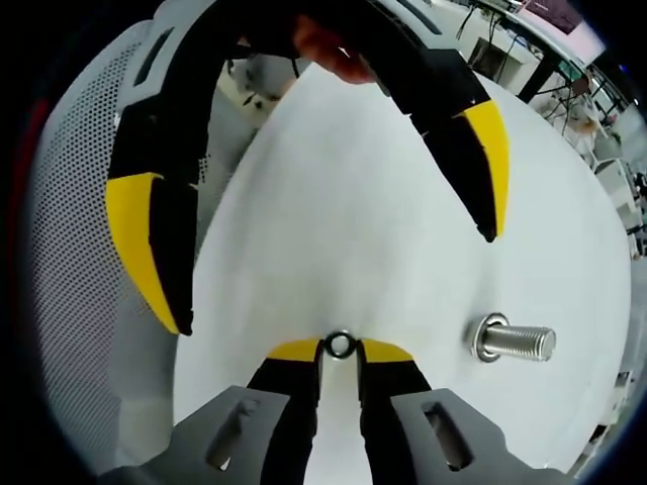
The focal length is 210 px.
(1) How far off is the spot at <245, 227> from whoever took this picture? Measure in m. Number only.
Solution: 0.141
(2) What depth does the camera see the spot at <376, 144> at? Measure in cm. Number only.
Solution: 15.8
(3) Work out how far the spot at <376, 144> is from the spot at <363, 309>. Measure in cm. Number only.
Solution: 12.6
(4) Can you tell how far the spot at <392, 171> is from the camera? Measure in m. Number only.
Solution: 0.151
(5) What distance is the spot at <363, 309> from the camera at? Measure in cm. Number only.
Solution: 12.8
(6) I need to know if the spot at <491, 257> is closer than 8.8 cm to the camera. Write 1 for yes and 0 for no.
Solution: 0
